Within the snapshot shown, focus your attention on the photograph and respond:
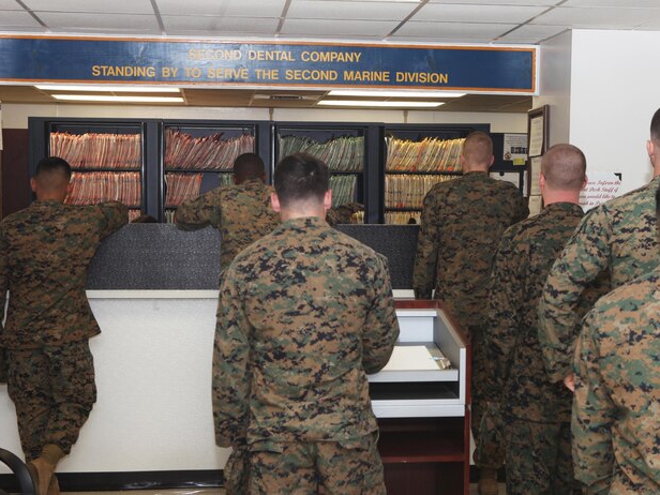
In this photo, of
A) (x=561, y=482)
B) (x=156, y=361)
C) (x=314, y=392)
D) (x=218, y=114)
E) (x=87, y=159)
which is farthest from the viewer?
(x=218, y=114)

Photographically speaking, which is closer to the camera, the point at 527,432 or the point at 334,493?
the point at 334,493

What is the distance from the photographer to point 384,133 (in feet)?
22.9

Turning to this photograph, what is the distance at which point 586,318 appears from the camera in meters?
1.85

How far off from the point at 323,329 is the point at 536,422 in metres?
1.20

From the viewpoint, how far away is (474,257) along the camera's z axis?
14.0 feet

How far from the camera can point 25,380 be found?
4.00 metres

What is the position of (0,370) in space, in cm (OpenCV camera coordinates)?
(-162, 60, 406)

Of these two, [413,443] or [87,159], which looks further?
[87,159]

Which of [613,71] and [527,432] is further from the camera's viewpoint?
[613,71]

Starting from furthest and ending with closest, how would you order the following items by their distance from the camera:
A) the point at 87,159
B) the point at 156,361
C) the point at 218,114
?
the point at 218,114, the point at 87,159, the point at 156,361

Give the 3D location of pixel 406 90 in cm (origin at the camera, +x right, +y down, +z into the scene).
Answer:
(48, -98, 515)

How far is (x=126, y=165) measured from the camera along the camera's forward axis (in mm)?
6655

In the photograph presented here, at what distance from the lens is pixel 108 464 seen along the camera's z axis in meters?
4.46

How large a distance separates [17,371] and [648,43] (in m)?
3.96

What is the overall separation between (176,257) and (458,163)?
3.58 meters

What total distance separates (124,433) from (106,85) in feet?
6.77

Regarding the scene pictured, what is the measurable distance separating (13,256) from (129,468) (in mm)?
1364

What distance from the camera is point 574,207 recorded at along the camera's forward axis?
3062 mm

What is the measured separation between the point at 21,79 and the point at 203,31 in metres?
1.10

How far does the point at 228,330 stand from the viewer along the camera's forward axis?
2.30 meters

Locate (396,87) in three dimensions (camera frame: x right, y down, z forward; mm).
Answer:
(413, -987, 5102)

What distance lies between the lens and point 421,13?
4392 millimetres
